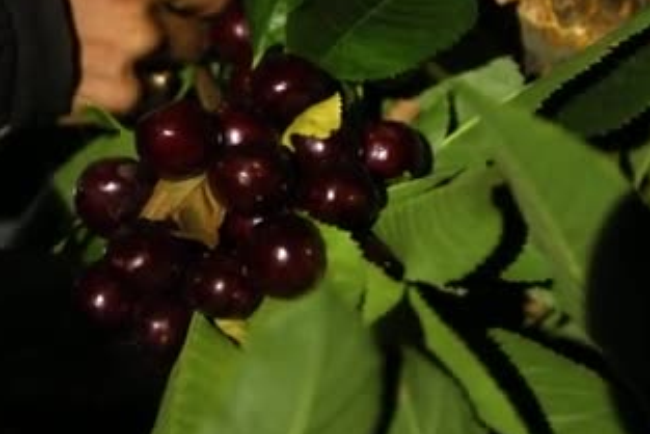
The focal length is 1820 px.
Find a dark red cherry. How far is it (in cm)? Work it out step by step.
Location: (341, 196)
Endpoints: (298, 187), (383, 204)
Span in the image = √((383 − 298)² + (204 − 187)²) = 87 px
Actual span ≈ 2.7 cm
Depth = focal length × actual span / span in the image = 1820 × 2.7 / 87 = 56.5 cm
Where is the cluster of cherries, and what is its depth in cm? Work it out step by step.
Location: (244, 192)
Endpoints: (82, 308), (397, 121)
Span in the image = √((397 − 82)² + (308 − 121)²) = 366 px
Actual span ≈ 11.9 cm
Depth = focal length × actual span / span in the image = 1820 × 11.9 / 366 = 59.2 cm
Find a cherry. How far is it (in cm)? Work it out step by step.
Location: (285, 256)
Endpoints: (271, 295), (298, 214)
Span in the image = √((298 − 271)² + (295 − 214)²) = 85 px
Actual span ≈ 2.6 cm
Depth = focal length × actual span / span in the image = 1820 × 2.6 / 85 = 55.7 cm
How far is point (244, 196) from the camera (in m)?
0.583
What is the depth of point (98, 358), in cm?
59.6
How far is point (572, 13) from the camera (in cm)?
67.0
